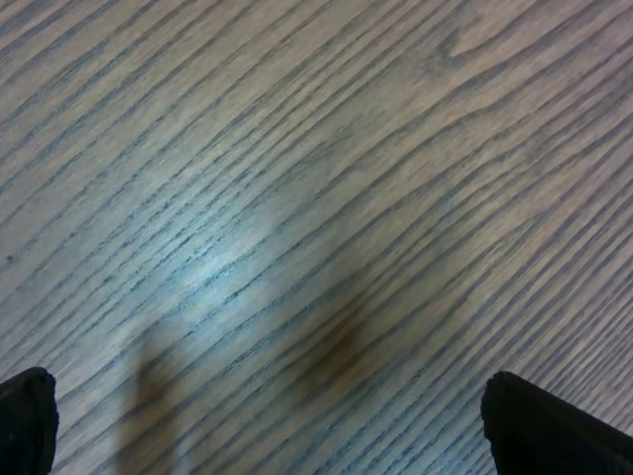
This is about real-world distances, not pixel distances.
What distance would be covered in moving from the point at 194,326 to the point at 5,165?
92 mm

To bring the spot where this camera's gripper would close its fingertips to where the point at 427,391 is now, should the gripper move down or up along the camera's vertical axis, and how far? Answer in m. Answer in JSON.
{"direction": "down", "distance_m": 0.018}

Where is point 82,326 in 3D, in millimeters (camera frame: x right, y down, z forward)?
(-82, 31, 142)

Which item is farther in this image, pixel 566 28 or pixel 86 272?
pixel 566 28

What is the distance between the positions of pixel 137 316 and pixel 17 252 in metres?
0.049

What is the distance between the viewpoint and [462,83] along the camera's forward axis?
0.549 feet

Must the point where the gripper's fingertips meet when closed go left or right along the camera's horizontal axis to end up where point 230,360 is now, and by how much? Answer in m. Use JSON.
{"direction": "left", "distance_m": 0.021}

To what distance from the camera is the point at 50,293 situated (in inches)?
5.62

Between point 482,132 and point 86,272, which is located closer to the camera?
point 86,272

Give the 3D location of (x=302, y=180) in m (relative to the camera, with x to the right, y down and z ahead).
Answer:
(-0.005, -0.021, 0.157)

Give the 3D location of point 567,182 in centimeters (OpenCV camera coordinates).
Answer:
(9.2, -2.0, 16.5)

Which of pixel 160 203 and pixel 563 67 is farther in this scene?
pixel 563 67

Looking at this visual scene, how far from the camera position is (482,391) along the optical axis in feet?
0.499

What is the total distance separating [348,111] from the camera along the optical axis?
16.2cm

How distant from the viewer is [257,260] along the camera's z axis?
5.95 inches

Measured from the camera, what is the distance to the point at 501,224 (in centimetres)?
16.1

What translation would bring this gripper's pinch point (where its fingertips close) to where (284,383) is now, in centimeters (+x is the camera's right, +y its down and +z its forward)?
(-0.3, 1.5, 5.2)

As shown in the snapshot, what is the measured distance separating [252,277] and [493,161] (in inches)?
3.89

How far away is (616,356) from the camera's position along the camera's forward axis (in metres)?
0.158

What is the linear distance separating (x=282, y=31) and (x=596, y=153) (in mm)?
127

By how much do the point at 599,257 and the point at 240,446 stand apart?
0.143m

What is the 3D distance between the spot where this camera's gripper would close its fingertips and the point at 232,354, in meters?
0.056

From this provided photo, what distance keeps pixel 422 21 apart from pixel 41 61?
0.148 m

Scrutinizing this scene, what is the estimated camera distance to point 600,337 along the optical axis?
0.520 feet

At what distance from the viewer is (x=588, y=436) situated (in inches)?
2.70
